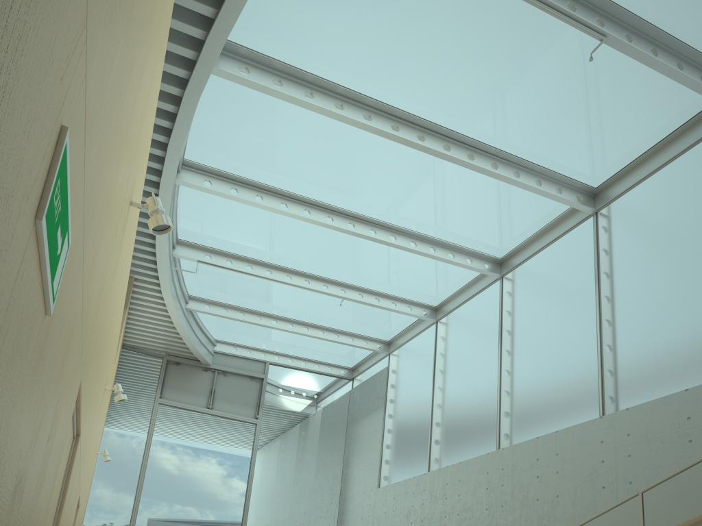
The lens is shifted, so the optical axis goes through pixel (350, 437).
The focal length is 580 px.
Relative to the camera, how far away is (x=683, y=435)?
5.12 metres

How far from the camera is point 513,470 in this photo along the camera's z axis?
23.4 feet

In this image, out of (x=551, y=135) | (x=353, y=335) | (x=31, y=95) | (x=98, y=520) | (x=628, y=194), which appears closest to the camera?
(x=31, y=95)

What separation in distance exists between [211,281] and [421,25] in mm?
5359

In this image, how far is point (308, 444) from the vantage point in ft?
39.5

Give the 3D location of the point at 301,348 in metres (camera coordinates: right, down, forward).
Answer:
(-1.01, -1.81, 11.84)

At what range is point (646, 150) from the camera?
19.9 feet

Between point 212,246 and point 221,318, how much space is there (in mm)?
2447

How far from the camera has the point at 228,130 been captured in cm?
605

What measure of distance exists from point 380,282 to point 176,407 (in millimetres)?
4673

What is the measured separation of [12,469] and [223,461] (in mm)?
10407

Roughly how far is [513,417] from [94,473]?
721cm

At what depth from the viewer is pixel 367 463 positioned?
11172mm

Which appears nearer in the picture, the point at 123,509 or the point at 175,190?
the point at 175,190

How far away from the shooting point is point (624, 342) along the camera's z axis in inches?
235

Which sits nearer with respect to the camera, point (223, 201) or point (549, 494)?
point (549, 494)

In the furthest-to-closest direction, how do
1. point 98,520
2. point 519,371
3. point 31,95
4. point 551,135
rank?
point 98,520, point 519,371, point 551,135, point 31,95

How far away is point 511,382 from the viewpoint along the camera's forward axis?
758 centimetres

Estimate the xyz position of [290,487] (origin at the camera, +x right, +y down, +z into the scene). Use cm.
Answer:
(-122, 101, 1167)

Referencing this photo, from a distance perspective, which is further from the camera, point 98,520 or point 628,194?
point 98,520

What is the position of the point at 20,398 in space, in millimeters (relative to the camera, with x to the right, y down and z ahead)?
(-525, -61, 925)

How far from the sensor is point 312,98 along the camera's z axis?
18.3 feet

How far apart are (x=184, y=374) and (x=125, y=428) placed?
5.06 ft
